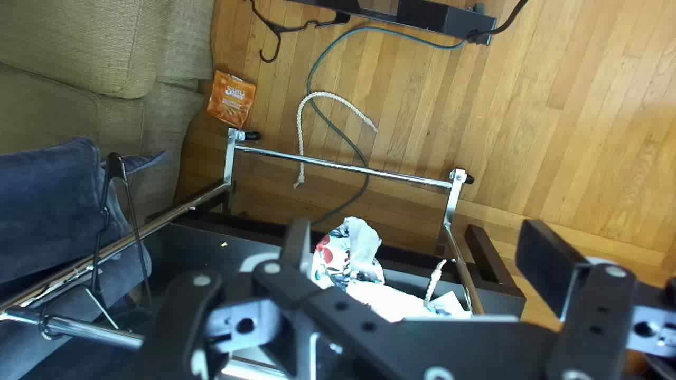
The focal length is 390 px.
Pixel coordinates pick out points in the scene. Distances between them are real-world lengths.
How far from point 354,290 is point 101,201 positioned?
527 mm

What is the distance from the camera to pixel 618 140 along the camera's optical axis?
1176 mm

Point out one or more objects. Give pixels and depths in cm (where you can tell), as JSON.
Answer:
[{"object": "couch", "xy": [79, 47], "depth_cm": 83.9}, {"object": "orange packet", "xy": [231, 99], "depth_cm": 128.0}, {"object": "green cable", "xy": [338, 131]}, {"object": "black hanger", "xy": [277, 28]}, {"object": "wooden floor", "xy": [554, 132], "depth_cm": 119.1}]

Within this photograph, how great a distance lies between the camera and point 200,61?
119.6cm

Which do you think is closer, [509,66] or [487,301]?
[487,301]

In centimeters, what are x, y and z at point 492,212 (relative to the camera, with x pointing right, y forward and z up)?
(49.6, 127.2, -7.1)

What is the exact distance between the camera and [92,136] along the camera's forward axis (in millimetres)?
897

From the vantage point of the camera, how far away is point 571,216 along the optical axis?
49.04 inches

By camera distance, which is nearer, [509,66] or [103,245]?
[103,245]

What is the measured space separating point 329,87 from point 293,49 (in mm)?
163

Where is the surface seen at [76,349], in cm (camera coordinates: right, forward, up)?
(-44.5, 65.2, -26.6)

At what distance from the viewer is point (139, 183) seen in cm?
107.3

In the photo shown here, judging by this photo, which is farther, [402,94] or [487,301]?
[402,94]

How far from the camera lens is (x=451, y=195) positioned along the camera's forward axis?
3.773 ft

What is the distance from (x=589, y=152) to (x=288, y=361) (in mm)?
1347

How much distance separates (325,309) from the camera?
91mm

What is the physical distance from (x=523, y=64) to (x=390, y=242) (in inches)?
27.33

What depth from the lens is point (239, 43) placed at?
4.079 ft
